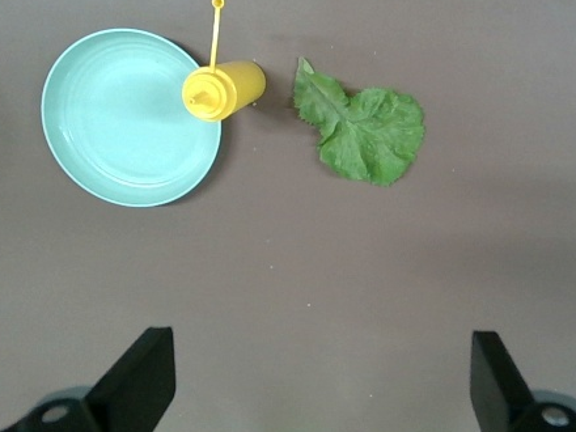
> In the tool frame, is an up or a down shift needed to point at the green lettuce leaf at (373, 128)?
up
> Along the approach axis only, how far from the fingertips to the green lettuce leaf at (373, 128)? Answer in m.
0.416
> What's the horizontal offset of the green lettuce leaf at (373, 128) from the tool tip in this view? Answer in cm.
2.9 to the right
